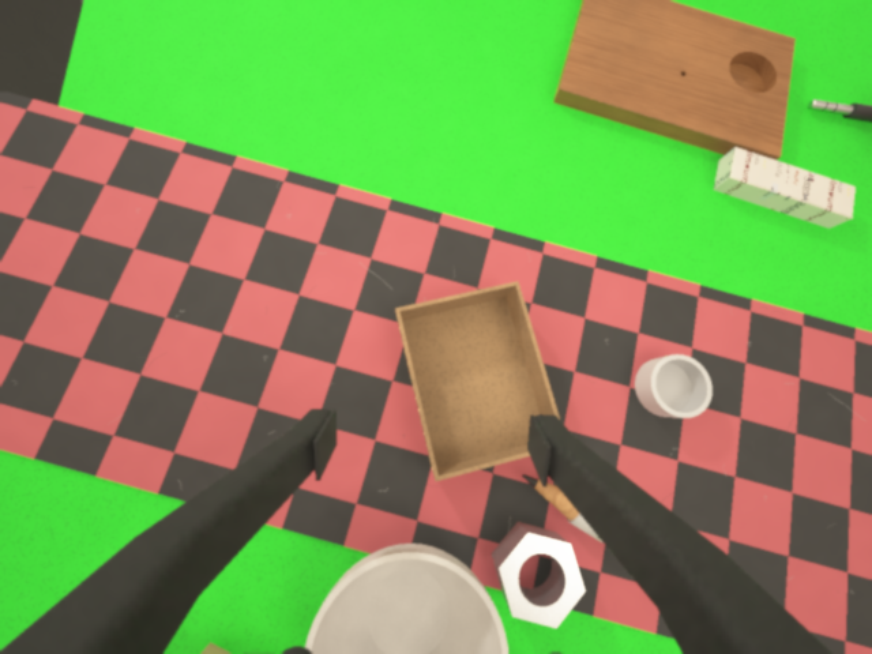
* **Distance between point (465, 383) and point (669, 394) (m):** 0.123
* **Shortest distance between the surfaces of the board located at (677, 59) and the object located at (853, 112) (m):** 0.022
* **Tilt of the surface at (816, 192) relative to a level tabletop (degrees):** 0
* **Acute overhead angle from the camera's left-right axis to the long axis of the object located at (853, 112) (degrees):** 8
